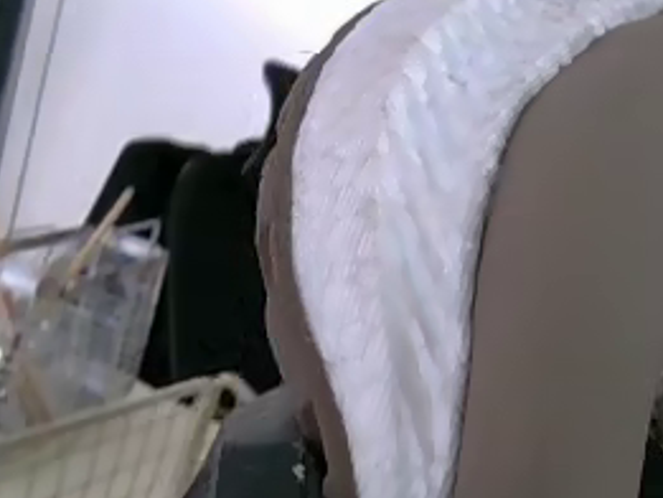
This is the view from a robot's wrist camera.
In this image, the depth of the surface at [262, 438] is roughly 7.1cm.
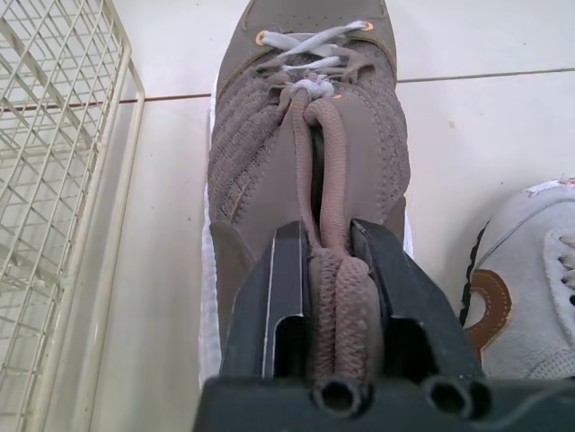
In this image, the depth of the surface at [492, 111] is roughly 22.9cm.
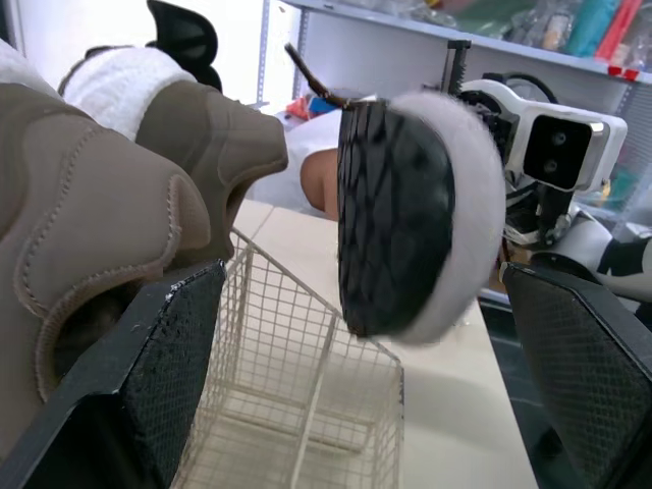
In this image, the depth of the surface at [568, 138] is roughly 23.3cm.
